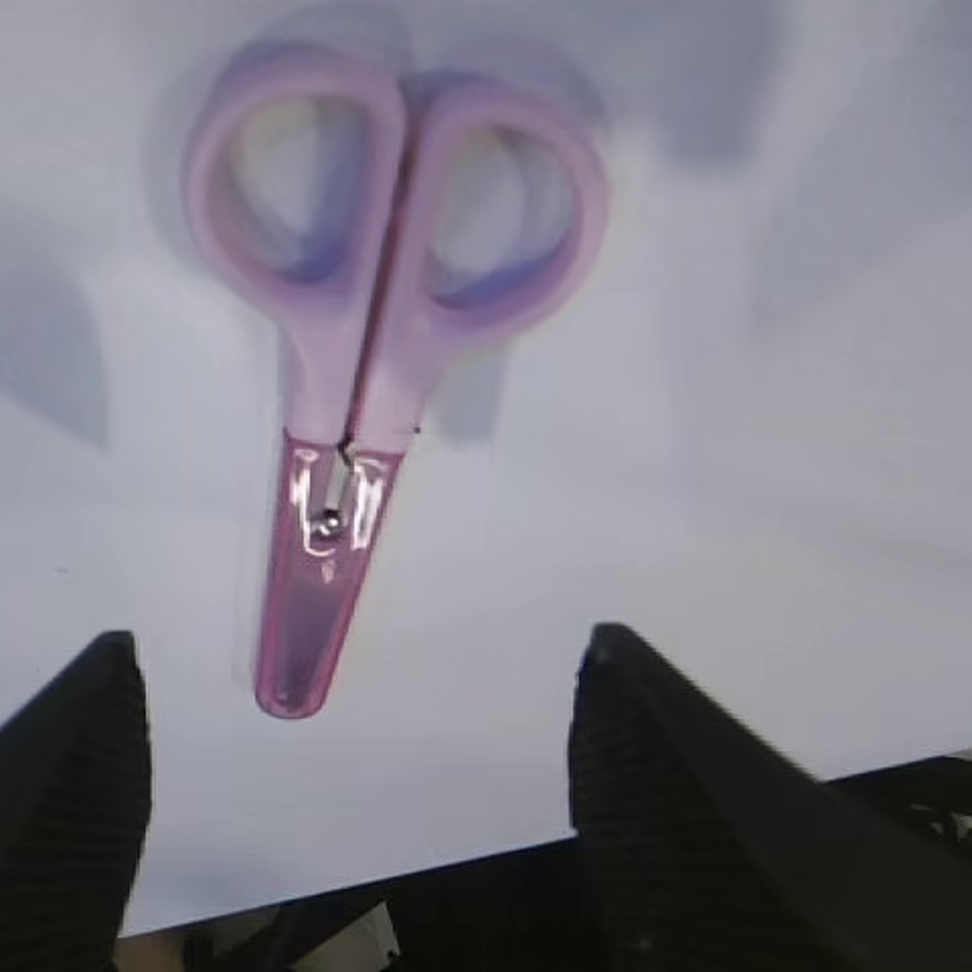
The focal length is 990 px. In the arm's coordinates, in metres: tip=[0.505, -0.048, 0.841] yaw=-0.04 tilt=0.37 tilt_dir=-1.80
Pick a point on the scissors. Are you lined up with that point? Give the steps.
Scissors: pixel (371, 335)
Going straight down, the gripper lands at: (368, 444)
Error right in the image ≈ 0.000 m
Error up in the image ≈ 0.018 m
Image right, in the arm's axes = (cos(yaw), sin(yaw)) = (cos(-0.04), sin(-0.04)) = (0.999, -0.040)
Image up, in the arm's axes = (-sin(yaw), cos(yaw)) = (0.040, 0.999)
Move = error right × image right + error up × image up = 0.000 × (0.999, -0.040) + 0.018 × (0.040, 0.999) = (0.001, 0.018) m
Target = tip + move = (0.505, -0.048) + (0.001, 0.018) = (0.506, -0.030) m
Distance to move = √(0.001² + 0.018²) = 0.018 m
Lined up (within 0.02 m)? 0.018 < 0.02, so yes
